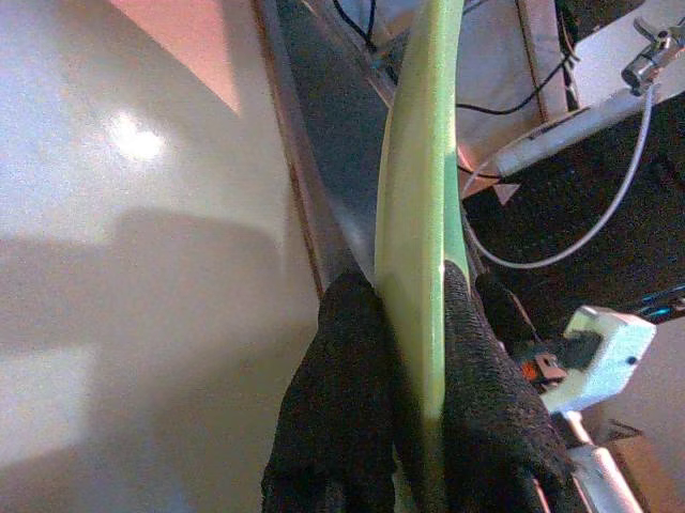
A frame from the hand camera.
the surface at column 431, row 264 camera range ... 6.6 cm
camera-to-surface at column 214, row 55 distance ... 19.7 cm
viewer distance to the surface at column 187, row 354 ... 11.5 cm
